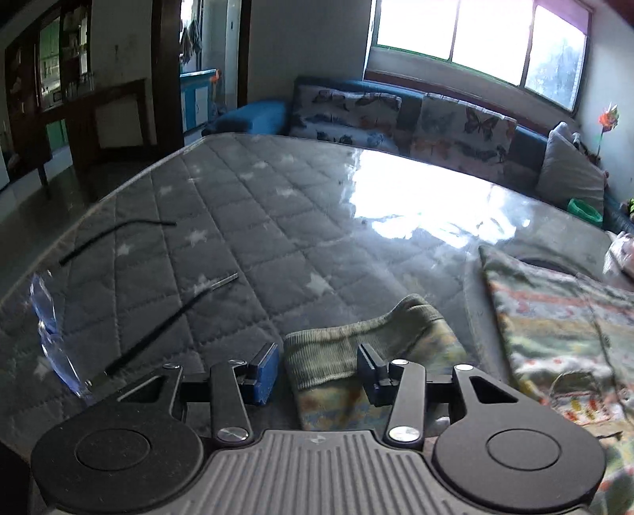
Can you see the quilted grey table? Reply YES or NO.
=> YES
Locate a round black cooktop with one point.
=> I'd need a view that shows the round black cooktop, and this one doesn't.
Along the viewing direction, how far away is point x=179, y=361?
=> Looking through the camera, point x=179, y=361 is about 0.162 meters away.
Which of point x=501, y=102 and the ribbed green cuff is at the front, depth-wise?
=> Between point x=501, y=102 and the ribbed green cuff, the lens is nearest to the ribbed green cuff.
